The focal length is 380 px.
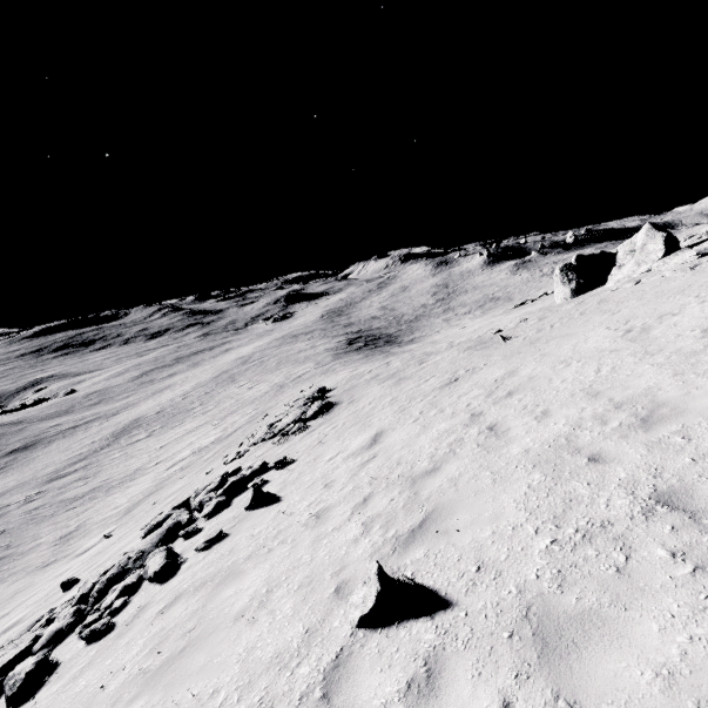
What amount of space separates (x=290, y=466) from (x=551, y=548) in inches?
380

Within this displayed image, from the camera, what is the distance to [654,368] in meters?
7.86

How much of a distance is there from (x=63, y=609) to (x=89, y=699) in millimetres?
6939

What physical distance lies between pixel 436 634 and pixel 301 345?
5702 cm

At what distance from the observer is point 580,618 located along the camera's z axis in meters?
3.36

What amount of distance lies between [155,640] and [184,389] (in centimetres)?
5098

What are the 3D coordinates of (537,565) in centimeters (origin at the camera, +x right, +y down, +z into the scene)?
(203, 235, 413)

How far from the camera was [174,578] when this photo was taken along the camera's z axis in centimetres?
860

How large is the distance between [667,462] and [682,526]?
1.33 meters

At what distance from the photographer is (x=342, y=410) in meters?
17.5

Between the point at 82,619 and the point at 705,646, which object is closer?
the point at 705,646

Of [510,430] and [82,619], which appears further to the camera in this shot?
[82,619]

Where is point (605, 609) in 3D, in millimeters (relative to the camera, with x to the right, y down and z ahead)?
(2248, 2296, 3332)

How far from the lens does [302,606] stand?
5379mm

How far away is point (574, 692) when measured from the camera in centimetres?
286

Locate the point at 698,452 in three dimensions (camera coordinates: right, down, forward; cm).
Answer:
(444, 128, 481)

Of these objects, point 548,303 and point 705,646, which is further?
point 548,303

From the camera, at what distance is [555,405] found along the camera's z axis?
814 cm

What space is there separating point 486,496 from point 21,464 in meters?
52.4

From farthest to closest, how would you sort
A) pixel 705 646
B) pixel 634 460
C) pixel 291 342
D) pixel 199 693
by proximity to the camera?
pixel 291 342, pixel 634 460, pixel 199 693, pixel 705 646

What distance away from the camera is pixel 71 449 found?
4075 centimetres

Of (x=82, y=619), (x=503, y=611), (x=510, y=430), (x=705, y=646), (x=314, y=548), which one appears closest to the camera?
(x=705, y=646)

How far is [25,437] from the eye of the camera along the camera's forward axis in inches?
2036
